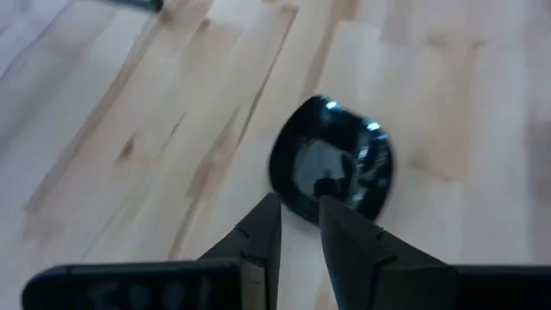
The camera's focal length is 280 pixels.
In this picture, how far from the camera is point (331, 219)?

About 0.087 meters

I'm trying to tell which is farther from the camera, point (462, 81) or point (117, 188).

Point (462, 81)

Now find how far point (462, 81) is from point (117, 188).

About 0.304 meters

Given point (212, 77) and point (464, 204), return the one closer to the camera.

Point (464, 204)

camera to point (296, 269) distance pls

About 0.187 meters

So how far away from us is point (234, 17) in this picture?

About 0.279 meters

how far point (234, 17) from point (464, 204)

About 0.264 meters

